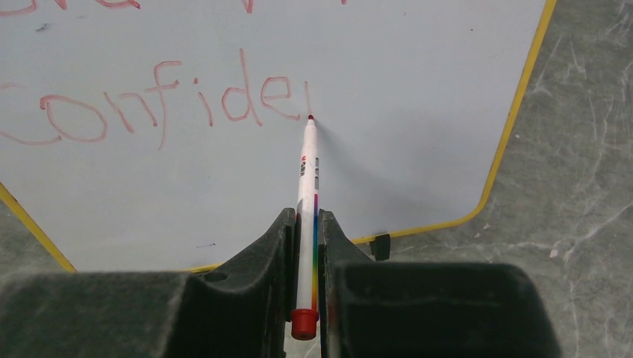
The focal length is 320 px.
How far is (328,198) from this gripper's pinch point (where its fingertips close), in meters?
0.10

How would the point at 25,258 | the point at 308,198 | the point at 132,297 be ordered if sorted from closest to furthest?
the point at 132,297 < the point at 308,198 < the point at 25,258

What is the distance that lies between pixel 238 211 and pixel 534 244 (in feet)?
1.01

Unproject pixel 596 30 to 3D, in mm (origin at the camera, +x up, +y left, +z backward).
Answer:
(196, -366, -427)

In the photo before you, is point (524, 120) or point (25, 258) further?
point (524, 120)

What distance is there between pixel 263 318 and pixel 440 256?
0.29 m

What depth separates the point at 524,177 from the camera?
0.36 metres

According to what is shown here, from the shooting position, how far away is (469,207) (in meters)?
0.28

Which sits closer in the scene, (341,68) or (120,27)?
(120,27)

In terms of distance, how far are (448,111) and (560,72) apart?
29.3 cm

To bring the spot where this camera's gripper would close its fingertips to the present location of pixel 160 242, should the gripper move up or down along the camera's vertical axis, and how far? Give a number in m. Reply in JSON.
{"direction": "down", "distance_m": 0.032}

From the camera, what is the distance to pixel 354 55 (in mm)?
188

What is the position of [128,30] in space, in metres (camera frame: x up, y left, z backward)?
(0.073, 0.097, -0.160)

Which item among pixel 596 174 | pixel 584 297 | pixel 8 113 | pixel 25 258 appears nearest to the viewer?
pixel 8 113

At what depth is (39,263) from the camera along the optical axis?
28.2 centimetres

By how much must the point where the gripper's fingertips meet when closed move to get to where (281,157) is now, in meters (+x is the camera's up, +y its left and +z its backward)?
(0.032, 0.022, -0.072)

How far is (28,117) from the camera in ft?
0.58

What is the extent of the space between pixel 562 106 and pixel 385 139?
0.30 metres

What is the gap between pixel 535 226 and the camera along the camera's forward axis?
34.6 centimetres

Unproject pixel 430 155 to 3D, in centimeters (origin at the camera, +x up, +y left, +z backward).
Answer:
(1.7, -8.1, -24.2)

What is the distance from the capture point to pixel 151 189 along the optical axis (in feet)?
0.72

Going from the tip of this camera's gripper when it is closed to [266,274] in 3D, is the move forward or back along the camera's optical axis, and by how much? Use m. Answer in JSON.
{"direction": "back", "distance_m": 0.071}

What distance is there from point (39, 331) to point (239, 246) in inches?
9.50

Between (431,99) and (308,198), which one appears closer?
(308,198)

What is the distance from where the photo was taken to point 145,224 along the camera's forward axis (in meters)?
0.24

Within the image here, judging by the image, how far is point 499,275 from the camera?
35 mm

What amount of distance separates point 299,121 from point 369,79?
0.05m
